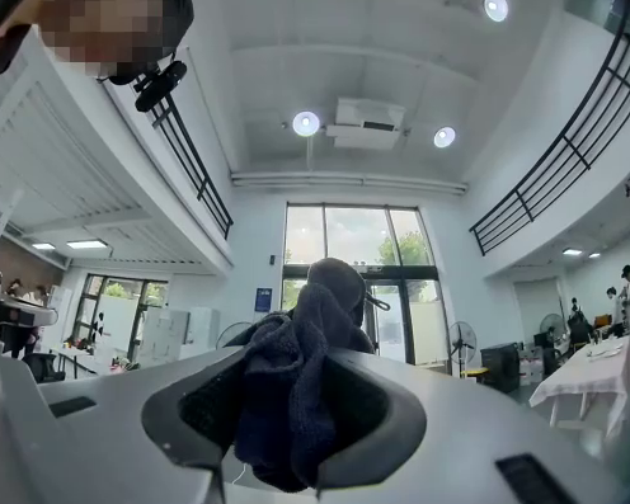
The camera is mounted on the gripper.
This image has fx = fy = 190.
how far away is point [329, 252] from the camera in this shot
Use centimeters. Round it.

416 cm

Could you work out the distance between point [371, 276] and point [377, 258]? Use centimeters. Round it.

48 cm

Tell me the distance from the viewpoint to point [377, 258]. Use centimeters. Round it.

422 cm

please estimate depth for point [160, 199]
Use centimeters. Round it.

152 cm

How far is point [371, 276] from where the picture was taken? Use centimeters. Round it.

399 cm

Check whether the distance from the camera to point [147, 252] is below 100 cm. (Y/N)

N

